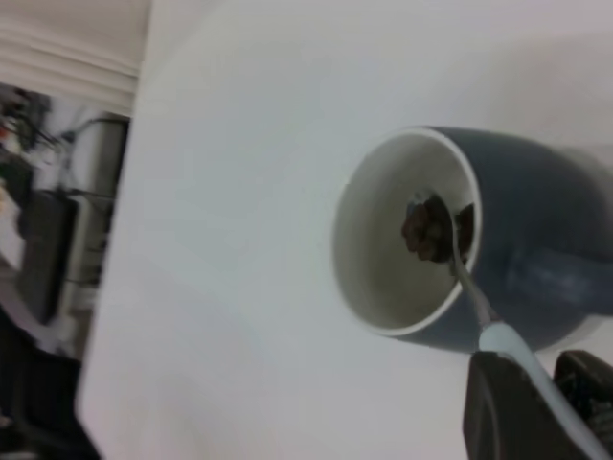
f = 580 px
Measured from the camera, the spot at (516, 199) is 20 centimetres away.
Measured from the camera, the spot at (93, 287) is 117 centimetres away.
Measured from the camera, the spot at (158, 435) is 57 centimetres away.
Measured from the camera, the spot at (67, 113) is 139 centimetres away.
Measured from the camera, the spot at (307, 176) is 42 centimetres away.
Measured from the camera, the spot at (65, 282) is 117 centimetres away.
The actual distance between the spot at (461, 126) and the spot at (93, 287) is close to 101 centimetres.
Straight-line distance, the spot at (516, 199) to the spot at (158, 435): 47 centimetres.
